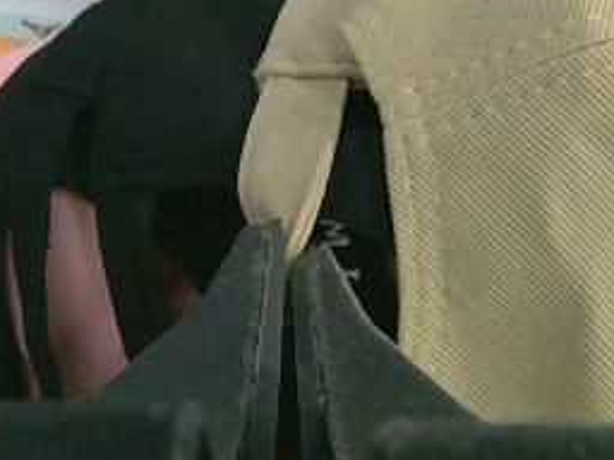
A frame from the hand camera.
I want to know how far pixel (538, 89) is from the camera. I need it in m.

It's 0.151 m away.

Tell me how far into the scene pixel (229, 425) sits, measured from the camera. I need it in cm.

7.7 cm.

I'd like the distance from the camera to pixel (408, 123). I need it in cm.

Close to 16.0 cm.

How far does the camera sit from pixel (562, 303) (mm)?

The depth is 149 mm.

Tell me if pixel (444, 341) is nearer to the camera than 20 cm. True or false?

True

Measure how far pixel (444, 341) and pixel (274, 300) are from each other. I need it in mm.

About 52 mm, straight-line.

